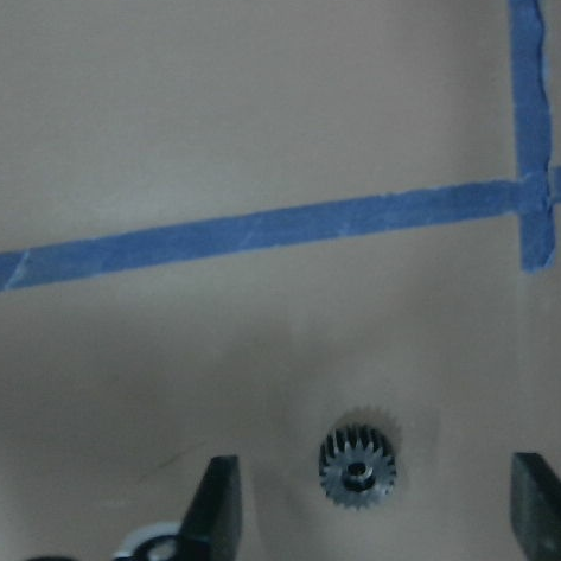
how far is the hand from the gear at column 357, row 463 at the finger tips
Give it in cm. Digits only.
0.7
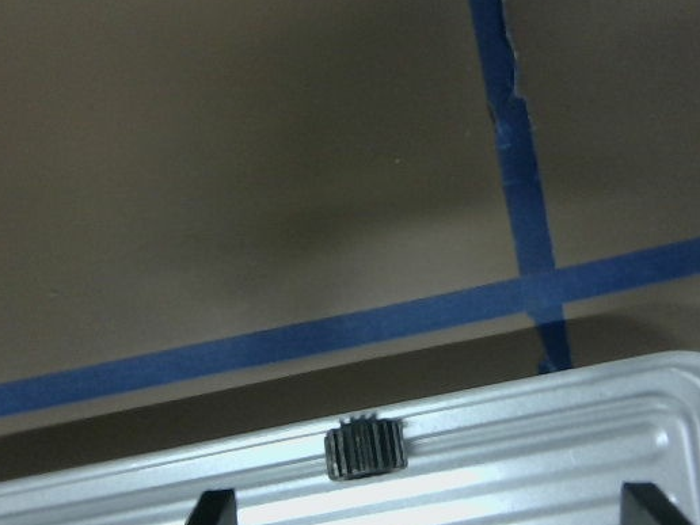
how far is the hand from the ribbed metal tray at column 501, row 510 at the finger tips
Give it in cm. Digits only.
3.7
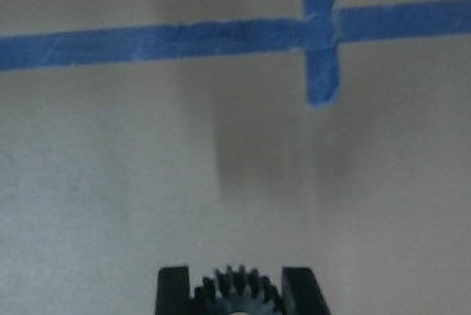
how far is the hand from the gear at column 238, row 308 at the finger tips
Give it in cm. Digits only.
2.3
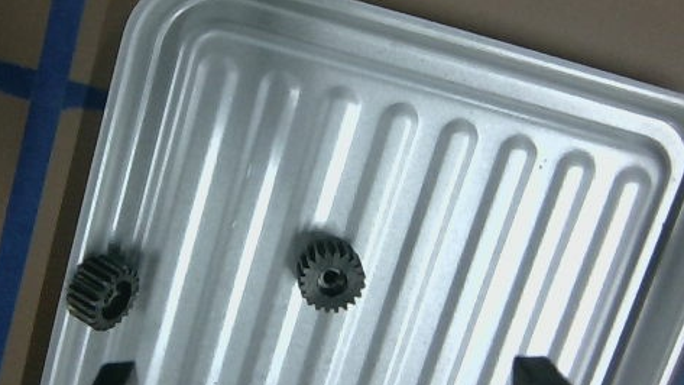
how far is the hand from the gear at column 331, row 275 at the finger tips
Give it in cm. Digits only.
6.1
